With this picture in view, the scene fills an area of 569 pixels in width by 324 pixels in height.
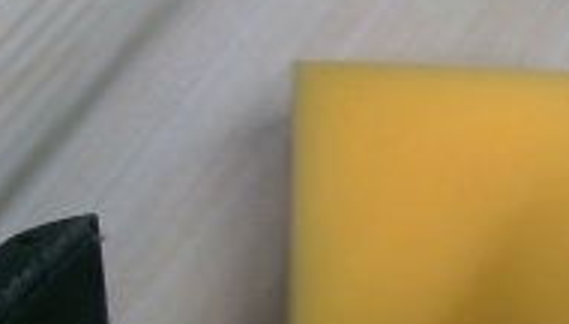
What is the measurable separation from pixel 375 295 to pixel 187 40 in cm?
8.3

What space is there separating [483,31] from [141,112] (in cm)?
9.0

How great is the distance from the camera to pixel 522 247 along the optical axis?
0.118m

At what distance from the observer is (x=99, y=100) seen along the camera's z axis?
158mm

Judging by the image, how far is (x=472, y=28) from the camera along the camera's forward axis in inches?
6.68

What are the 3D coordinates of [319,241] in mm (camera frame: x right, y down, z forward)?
(6, 15, 118)

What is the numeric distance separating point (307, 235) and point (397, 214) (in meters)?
0.017

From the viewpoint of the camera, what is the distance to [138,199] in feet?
0.496

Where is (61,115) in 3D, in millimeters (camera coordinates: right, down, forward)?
(-51, -11, 156)

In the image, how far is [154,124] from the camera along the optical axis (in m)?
0.157

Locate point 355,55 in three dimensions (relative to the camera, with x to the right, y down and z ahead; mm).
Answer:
(18, -27, 165)

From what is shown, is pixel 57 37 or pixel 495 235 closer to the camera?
pixel 495 235

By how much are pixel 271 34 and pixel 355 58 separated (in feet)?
0.072

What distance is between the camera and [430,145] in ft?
0.408

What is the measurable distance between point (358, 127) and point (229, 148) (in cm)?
4.1

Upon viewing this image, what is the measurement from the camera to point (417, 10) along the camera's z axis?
0.170 metres

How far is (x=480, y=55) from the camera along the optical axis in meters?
0.168

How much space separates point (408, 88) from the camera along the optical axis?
5.04 inches
